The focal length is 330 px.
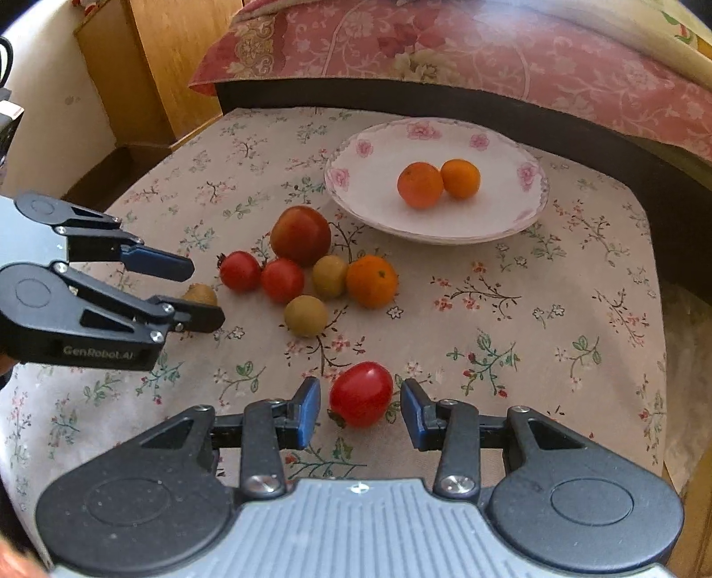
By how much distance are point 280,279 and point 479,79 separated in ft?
0.99

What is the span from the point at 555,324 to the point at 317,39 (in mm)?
432

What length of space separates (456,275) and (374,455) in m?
0.13

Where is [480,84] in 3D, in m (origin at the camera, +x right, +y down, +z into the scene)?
(0.132, -0.244, 0.283)

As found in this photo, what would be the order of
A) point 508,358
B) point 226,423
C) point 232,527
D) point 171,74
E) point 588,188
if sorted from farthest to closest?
1. point 171,74
2. point 588,188
3. point 508,358
4. point 226,423
5. point 232,527

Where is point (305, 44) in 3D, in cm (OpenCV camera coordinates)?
(-7.2, -35.9, 34.0)

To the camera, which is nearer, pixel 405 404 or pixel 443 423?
pixel 443 423

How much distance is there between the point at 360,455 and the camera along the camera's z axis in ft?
0.54

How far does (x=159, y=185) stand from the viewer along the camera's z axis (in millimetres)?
339

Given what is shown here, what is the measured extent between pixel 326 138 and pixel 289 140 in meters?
0.05

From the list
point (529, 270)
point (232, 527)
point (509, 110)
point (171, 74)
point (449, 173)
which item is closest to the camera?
point (232, 527)

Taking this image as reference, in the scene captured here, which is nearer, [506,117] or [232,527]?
[232,527]

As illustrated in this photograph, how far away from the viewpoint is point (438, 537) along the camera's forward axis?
0.144ft

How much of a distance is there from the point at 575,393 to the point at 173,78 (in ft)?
3.25

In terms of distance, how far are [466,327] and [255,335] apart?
0.445 feet

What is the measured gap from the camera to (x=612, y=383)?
160mm

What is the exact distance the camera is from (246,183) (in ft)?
1.03

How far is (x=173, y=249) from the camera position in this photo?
269mm

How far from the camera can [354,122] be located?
14.50 inches

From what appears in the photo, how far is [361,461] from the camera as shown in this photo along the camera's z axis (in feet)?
0.54

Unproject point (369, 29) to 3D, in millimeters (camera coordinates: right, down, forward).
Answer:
(12, -334, 291)

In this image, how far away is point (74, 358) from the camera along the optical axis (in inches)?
3.78

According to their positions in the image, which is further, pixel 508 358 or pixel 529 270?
pixel 529 270
